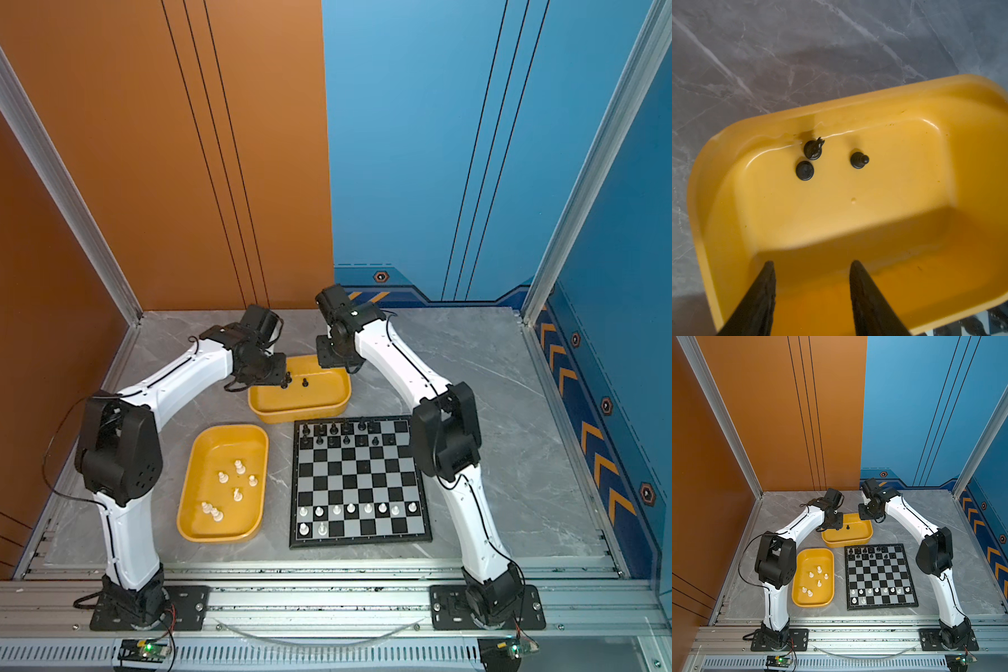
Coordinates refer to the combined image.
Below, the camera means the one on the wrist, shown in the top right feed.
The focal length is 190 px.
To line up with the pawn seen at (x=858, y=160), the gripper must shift right.
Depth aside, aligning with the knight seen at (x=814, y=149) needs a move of zero centimetres right and two centimetres up.
